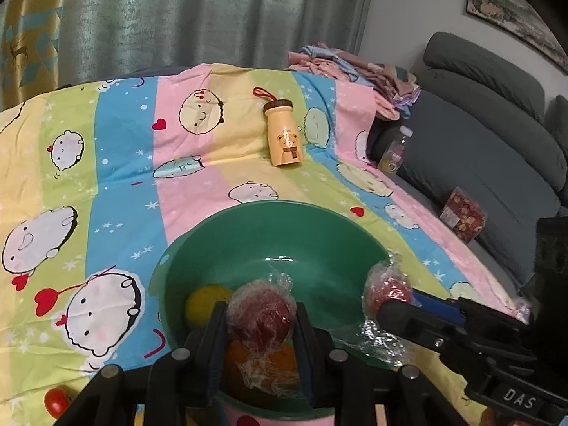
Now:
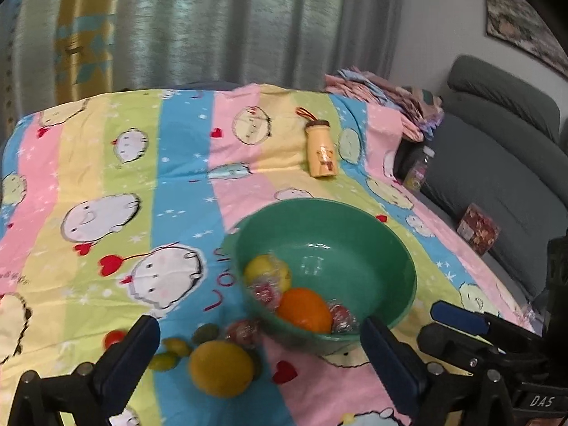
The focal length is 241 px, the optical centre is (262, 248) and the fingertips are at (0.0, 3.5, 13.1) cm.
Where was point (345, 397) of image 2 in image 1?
out of view
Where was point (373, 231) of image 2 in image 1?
[344, 233]
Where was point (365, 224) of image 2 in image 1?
[335, 225]
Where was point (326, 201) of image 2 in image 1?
[285, 203]
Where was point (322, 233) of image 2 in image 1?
[284, 242]
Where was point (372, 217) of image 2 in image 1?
[342, 217]
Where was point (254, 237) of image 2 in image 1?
[196, 259]
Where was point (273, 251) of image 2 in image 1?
[223, 272]
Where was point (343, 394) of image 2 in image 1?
out of view
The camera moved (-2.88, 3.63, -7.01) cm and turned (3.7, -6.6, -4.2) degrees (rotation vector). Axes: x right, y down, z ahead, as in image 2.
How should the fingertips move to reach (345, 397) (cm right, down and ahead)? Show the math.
In image 1: out of view, so can't triangulate
Estimated depth ≈ 19.8 cm
Right of the camera ≈ 8.3 cm
Down from the camera ≈ 14.9 cm
From the fingertips = (right, down, depth) - fingertips = (8.3, 14.9, 19.8) - (0.0, 3.5, 13.1) = (8.3, 11.4, 6.7) cm
Between the fingers? no
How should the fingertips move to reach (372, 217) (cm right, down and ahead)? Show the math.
In image 1: (342, 217)
Lens distortion: too large to triangulate
Estimated depth ≈ 29.9 cm
Right of the camera ≈ 14.7 cm
Down from the camera ≈ -4.2 cm
From the fingertips = (right, down, depth) - fingertips = (14.7, -4.2, 29.9) - (0.0, 3.5, 13.1) = (14.7, -7.7, 16.8) cm
Between the fingers? no
